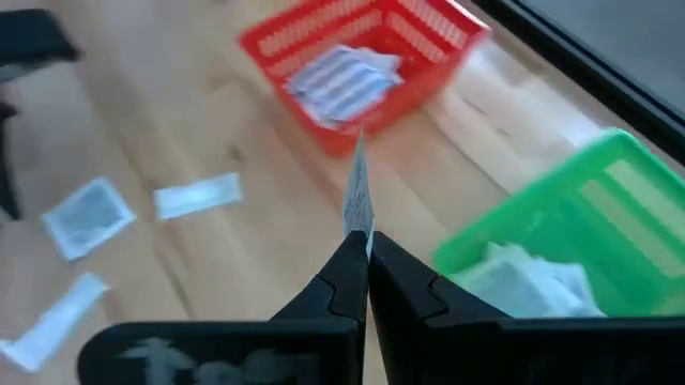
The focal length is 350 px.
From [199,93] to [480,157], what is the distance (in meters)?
0.239

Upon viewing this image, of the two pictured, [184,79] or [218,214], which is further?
[184,79]

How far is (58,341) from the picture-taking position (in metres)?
0.219

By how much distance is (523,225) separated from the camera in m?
0.244

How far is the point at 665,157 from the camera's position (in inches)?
10.60

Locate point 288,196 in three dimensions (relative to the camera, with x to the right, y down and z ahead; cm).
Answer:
(-3.8, 0.3, 26.0)

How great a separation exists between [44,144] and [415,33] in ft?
1.056

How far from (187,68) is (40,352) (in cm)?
23.7

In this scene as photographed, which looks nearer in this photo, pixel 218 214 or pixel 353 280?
pixel 353 280

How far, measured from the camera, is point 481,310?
63mm

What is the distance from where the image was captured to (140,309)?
227mm

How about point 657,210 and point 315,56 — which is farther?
point 315,56

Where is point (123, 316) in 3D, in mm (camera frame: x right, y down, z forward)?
(-141, 81, 225)

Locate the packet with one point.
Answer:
(356, 198)

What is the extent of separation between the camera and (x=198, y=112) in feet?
0.959

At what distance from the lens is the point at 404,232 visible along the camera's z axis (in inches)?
9.73

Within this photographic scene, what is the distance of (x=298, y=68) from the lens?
300 mm

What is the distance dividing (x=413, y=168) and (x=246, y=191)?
127 mm
